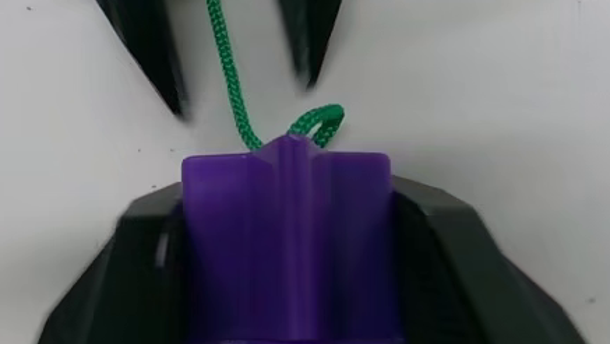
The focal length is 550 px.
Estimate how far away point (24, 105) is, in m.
0.11
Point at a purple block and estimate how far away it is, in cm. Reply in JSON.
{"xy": [288, 218], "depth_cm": 7.5}
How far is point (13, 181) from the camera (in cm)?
10.5
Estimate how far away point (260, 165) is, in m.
0.08
